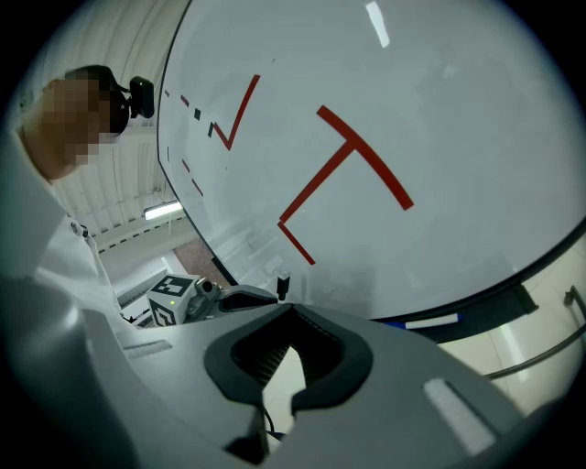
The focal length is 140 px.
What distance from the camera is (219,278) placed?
14.440 feet

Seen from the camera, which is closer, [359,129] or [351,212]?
[359,129]

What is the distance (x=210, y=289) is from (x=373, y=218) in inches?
9.80

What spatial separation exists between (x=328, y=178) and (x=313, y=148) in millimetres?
33

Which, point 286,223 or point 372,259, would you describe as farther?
point 286,223

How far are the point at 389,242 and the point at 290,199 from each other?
0.123 m

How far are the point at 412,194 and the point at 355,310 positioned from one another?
0.188 metres

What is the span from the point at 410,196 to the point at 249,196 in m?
0.208

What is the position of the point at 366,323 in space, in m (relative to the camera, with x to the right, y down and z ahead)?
(0.041, 0.051, 0.065)

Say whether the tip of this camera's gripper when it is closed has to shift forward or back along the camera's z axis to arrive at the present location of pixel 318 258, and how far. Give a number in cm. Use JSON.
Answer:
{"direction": "forward", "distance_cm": 8.5}

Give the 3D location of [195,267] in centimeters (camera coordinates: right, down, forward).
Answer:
(-405.4, 139.5, 490.7)

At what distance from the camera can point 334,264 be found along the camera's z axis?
0.180 m

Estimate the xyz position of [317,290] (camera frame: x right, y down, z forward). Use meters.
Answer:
(0.040, 0.098, 0.227)

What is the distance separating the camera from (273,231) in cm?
21.7

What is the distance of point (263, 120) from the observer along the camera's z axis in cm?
13.6

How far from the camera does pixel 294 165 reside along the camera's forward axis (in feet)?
0.478

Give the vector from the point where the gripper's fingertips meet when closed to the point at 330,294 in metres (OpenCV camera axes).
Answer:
(0.066, 0.047, 0.107)

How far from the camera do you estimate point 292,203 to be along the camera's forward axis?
17.2 centimetres

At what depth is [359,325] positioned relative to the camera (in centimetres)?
6.4

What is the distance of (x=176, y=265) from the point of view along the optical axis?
4969 mm

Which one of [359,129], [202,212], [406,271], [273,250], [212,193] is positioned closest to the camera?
[359,129]

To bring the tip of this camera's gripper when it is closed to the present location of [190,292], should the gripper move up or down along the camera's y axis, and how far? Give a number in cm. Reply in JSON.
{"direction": "down", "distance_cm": 3.4}

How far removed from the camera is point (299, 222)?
179 mm

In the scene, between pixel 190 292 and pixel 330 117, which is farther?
pixel 190 292

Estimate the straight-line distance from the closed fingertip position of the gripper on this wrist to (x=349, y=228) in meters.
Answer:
0.098

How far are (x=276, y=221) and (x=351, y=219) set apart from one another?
0.106 m

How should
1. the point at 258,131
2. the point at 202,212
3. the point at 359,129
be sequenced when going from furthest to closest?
the point at 202,212
the point at 258,131
the point at 359,129
